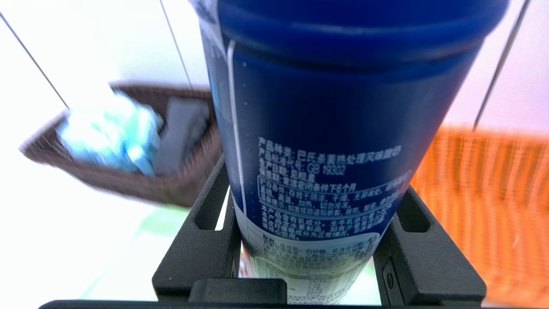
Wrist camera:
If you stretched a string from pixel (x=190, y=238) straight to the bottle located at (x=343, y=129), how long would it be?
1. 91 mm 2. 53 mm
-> 2
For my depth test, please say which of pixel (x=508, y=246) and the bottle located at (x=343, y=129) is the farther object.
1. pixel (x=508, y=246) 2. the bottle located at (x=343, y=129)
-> 1
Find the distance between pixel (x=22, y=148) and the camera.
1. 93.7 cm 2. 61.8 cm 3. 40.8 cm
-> 3
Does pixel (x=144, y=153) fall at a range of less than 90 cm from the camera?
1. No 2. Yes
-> 2
